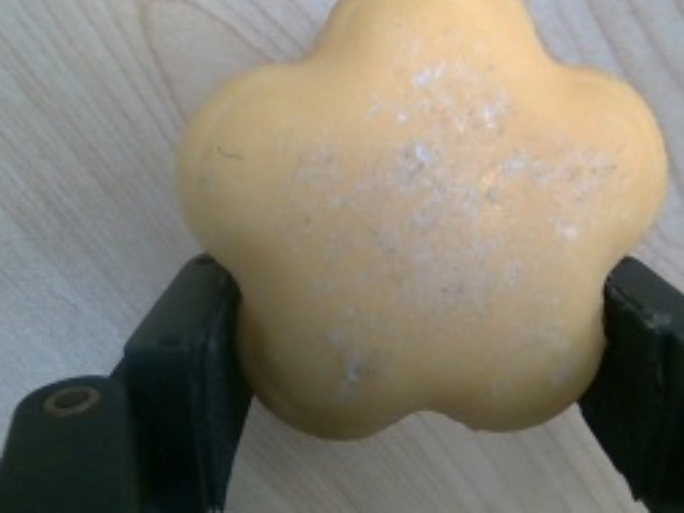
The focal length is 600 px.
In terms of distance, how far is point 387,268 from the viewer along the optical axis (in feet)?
0.228

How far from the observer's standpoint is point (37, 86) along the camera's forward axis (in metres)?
0.109

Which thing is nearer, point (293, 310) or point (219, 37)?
point (293, 310)

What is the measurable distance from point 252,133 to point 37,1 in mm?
65

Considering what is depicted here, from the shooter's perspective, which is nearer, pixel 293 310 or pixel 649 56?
pixel 293 310

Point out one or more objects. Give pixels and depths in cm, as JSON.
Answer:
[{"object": "yellow flower-shaped soap", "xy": [426, 199], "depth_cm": 6.7}]

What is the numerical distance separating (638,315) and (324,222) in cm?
4.2

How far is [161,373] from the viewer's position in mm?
68

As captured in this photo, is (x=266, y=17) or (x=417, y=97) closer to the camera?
(x=417, y=97)

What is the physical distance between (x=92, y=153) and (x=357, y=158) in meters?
0.066

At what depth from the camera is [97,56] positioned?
0.109m

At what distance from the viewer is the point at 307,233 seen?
6.9cm

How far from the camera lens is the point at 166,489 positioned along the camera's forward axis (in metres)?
0.072

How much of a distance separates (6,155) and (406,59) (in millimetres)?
82

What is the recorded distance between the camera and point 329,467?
0.128 metres

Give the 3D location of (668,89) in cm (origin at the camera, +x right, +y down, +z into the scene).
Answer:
(6.5, -3.3, 11.6)

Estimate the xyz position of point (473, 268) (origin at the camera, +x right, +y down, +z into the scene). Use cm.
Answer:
(1.5, 0.1, 7.0)

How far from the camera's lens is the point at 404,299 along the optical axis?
7.0 centimetres
